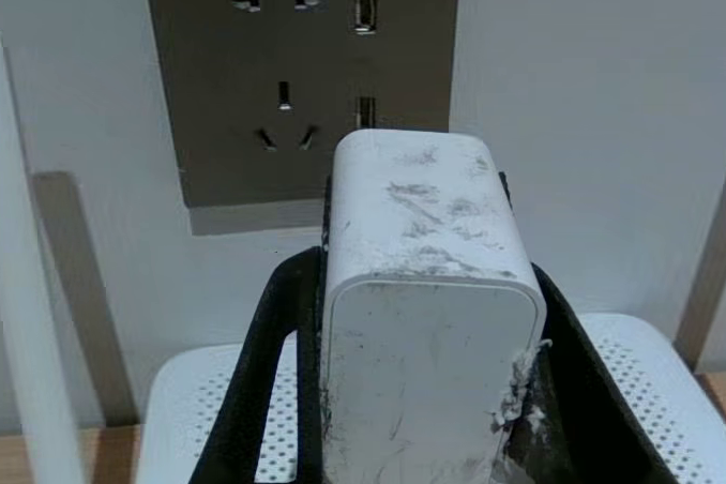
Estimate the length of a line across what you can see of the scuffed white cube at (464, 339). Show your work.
Physical span ~ 2.9 cm
Opposite edges: (322, 333), (542, 343)
Span in the image = sqrt((542 - 322)**2 + (343 - 333)**2) = 220 px
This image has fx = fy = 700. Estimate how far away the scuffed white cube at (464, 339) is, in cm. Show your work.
Distance = focal length * physical span / span in the image = 700 * 2.9 / 220 = 9.2 cm
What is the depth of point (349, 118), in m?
0.22
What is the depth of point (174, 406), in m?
0.27
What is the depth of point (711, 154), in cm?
25.4
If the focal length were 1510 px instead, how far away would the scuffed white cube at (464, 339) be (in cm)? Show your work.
Distance = focal length * physical span / span in the image = 1510 * 2.9 / 220 = 19.9 cm
